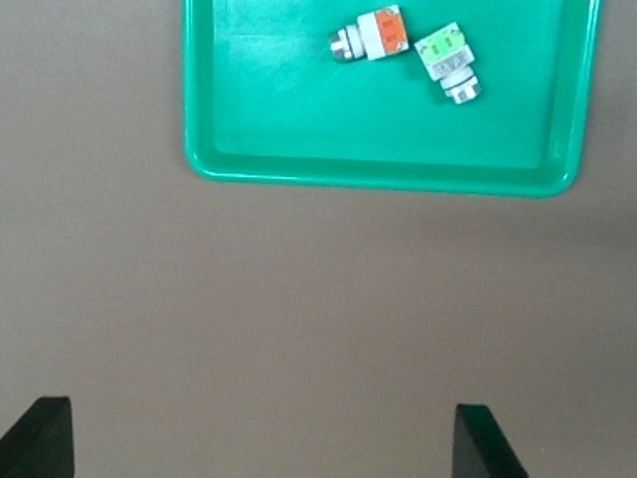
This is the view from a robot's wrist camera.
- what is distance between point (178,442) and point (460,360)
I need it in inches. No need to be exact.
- 12 inches
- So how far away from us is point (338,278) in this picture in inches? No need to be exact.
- 24 inches
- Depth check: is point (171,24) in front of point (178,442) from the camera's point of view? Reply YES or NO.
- YES
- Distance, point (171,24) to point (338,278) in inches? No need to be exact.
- 11 inches
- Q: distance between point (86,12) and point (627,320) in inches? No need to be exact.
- 22 inches
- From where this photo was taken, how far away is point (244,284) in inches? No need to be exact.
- 25 inches
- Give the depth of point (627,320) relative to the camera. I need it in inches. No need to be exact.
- 24 inches
